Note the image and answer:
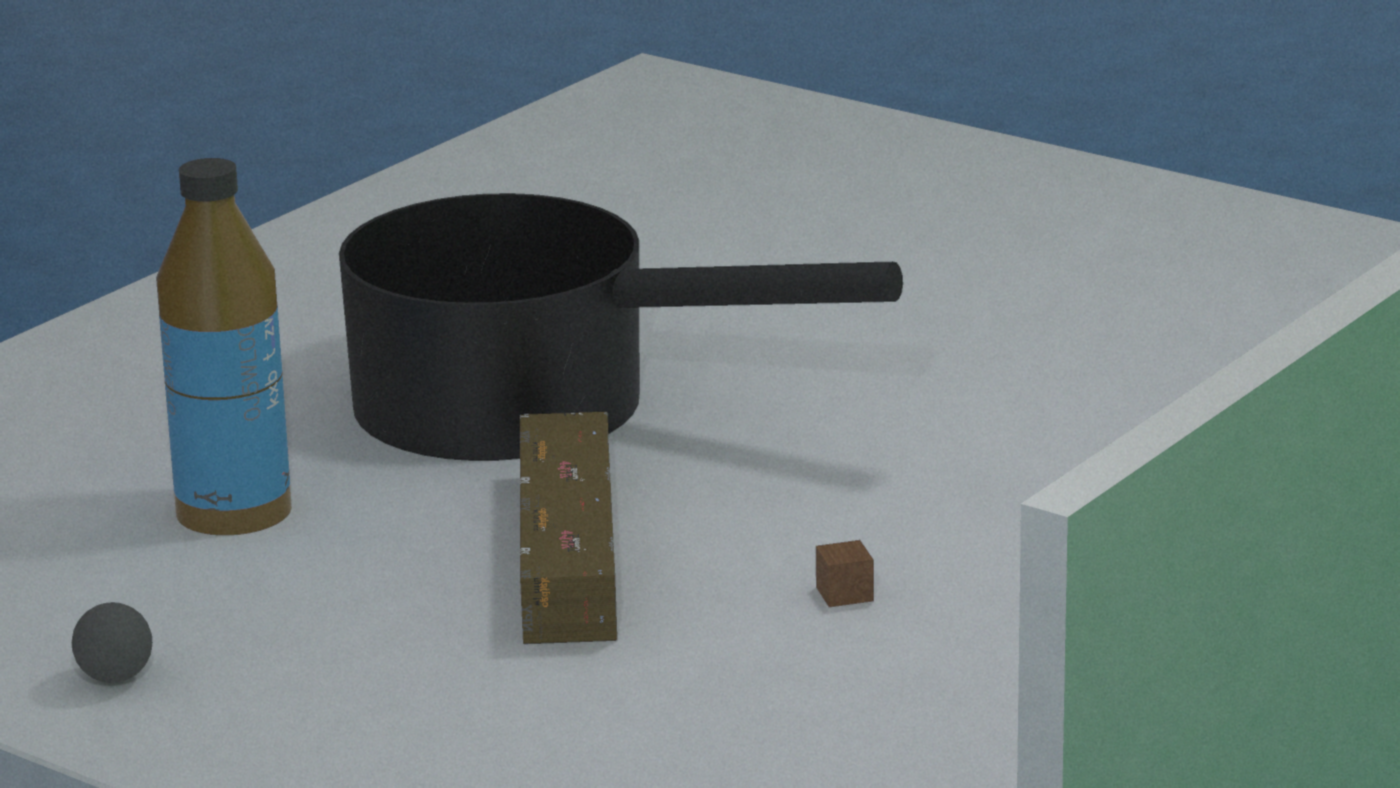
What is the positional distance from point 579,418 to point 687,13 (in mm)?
3474

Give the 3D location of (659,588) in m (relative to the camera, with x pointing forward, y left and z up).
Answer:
(2.005, 0.021, -0.101)

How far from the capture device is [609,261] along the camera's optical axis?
2244 mm

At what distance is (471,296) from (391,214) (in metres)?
0.078

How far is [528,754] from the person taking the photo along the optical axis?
6.063ft

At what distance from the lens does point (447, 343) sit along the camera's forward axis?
6.972 ft

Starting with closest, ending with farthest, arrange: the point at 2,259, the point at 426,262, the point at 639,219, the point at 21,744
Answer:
the point at 21,744
the point at 426,262
the point at 639,219
the point at 2,259

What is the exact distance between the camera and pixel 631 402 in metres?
2.200

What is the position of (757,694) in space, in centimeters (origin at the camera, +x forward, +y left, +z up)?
(189.8, -2.8, -14.7)

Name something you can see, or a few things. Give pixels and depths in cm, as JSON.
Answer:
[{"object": "box", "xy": [566, 529], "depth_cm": 198.4}, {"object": "ball", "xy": [112, 642], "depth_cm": 190.0}]

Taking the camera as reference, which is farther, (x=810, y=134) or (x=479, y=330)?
(x=810, y=134)

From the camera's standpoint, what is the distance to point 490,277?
2284 millimetres

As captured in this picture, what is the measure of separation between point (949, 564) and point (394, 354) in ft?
1.118

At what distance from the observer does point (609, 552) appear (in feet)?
6.426

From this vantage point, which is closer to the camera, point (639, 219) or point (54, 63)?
point (639, 219)

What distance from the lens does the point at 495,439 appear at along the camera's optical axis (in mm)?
2147

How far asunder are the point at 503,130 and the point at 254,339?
63.3 centimetres

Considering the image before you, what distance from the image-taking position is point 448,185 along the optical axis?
2.548m
